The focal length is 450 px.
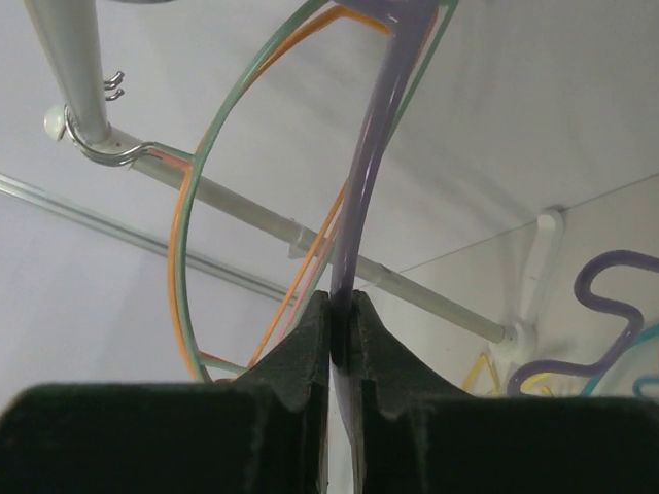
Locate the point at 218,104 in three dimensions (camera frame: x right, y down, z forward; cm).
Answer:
(-14.1, -18.3, 57.3)

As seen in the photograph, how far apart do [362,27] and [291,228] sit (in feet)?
0.679

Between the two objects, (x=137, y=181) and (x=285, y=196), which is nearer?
(x=285, y=196)

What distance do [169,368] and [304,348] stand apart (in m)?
0.973

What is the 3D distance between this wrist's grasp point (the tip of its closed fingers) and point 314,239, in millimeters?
271

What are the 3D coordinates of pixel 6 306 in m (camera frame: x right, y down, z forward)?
(-0.612, 0.112, 0.859)

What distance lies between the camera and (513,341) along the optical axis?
561 mm

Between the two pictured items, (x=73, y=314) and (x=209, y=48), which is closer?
(x=209, y=48)

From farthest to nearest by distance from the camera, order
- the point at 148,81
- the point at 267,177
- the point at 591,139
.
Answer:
the point at 267,177, the point at 148,81, the point at 591,139

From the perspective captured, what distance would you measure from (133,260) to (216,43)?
0.645 meters

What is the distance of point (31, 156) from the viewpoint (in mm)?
817

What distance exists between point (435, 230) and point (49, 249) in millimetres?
767

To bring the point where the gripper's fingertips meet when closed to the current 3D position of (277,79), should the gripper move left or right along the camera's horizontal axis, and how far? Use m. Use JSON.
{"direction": "left", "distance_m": 0.064}

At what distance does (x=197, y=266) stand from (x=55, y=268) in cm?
28.1

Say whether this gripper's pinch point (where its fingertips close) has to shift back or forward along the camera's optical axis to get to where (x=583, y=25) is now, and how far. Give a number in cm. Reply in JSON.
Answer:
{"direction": "forward", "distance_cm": 23.1}

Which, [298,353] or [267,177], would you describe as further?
[267,177]

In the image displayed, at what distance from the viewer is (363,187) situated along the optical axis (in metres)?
0.119

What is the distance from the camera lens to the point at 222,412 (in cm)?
3.3

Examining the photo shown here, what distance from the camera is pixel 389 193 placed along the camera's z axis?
26.37 inches

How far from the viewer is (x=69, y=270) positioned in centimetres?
92.7

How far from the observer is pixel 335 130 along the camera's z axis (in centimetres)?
56.7

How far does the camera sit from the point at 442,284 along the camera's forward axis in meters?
0.771

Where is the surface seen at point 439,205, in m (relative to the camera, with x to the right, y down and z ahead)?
(0.166, -0.063, 0.666)

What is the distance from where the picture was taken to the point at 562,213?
60.1 centimetres

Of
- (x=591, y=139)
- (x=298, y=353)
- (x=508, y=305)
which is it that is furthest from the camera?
(x=508, y=305)

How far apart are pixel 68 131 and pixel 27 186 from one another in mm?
733

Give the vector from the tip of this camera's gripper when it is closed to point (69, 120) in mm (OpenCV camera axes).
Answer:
(-172, -98, 141)
